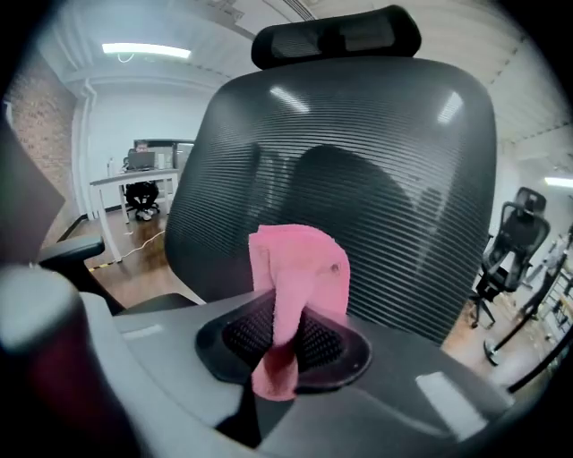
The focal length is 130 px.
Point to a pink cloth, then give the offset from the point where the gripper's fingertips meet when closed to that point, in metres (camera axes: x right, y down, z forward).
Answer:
[300, 268], offset (0.016, -0.022, -0.014)

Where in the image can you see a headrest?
(336, 37)

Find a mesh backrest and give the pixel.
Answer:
(376,170)

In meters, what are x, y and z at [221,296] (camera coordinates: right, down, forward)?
(-0.085, 0.092, 0.153)

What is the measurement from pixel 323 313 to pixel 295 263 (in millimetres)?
39

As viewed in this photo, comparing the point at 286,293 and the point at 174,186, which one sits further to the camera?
the point at 174,186

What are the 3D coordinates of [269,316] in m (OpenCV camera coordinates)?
(-0.013, 0.066, 0.086)

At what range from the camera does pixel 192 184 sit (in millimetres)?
201

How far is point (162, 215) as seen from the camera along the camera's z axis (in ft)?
5.597

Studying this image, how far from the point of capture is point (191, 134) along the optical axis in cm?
224.4

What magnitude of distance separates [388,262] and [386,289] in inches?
0.77

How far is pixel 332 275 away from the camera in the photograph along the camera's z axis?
0.304 ft

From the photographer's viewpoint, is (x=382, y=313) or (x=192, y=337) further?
(x=382, y=313)

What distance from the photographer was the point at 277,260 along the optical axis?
0.095 m

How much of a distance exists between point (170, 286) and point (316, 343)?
1131 mm

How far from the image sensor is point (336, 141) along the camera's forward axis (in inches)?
4.03

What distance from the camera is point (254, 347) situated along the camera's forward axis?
0.236ft

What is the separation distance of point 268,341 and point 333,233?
9.7cm

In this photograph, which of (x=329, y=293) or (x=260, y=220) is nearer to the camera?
(x=329, y=293)

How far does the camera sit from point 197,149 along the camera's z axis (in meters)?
0.214
